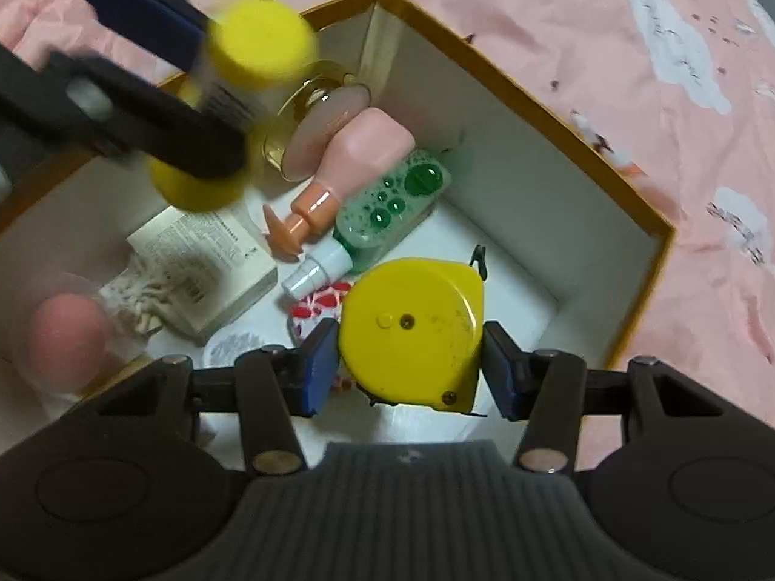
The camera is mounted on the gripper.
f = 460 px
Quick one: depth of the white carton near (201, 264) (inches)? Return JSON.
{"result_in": 8.6}
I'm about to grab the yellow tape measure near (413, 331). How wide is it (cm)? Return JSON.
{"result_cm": 4.0}
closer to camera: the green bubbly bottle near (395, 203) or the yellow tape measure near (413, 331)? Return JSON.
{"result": "yellow tape measure"}
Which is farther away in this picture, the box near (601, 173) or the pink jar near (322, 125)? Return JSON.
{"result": "pink jar"}
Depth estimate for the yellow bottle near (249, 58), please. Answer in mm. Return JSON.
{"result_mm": 87}
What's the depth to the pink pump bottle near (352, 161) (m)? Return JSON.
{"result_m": 0.262}
